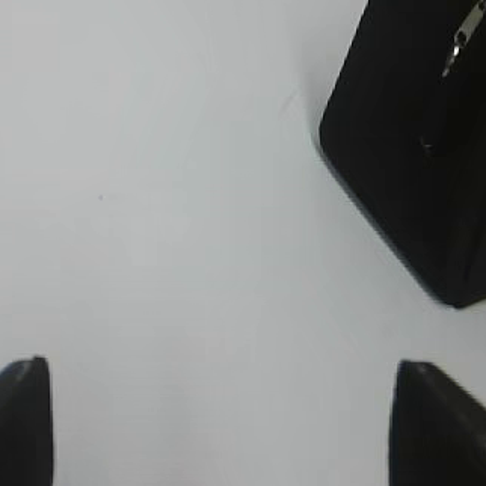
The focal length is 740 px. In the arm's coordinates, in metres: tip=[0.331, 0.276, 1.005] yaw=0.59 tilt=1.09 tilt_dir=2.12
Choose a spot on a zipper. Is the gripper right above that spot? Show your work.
Zipper: pixel (446, 91)
Going straight down, the gripper lands: below the image
Offset right in the image ≈ 0.119 m
Offset up in the image ≈ 0.230 m
Image right, in the arm's axes = (cos(yaw), sin(yaw)) = (cos(0.59), sin(0.59)) = (0.831, 0.556)
Image up, in the arm's axes = (-sin(yaw), cos(yaw)) = (-0.556, 0.831)
Move = offset right * image right + offset up * image up = 0.119 * (0.831, 0.556) + 0.230 * (-0.556, 0.831) = (-0.029, 0.257) m
New position = tip + move = (0.331, 0.276) + (-0.029, 0.257) = (0.302, 0.533) m
Length of the move = sqrt((-0.029)^2 + 0.257^2) = 0.259 m
Lined up (within 0.02 m)? 0.259 >= 0.02, so no
